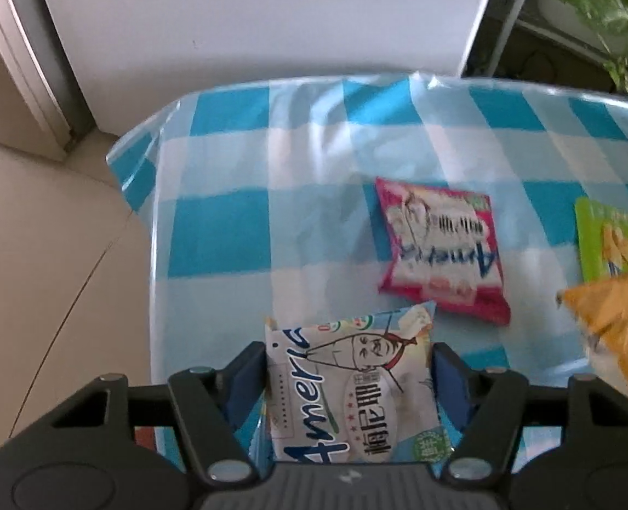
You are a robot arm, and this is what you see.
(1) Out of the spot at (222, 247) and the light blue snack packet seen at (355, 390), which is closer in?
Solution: the light blue snack packet seen at (355, 390)
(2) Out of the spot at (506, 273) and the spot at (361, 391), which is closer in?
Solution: the spot at (361, 391)
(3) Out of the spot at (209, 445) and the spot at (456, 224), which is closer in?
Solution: the spot at (209, 445)
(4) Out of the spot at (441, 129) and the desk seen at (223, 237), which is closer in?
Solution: the desk seen at (223, 237)
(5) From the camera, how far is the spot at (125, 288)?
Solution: approx. 50.8 cm
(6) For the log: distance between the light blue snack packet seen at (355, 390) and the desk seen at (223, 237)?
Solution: approx. 12.0 cm
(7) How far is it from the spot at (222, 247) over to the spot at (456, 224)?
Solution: approx. 12.6 cm
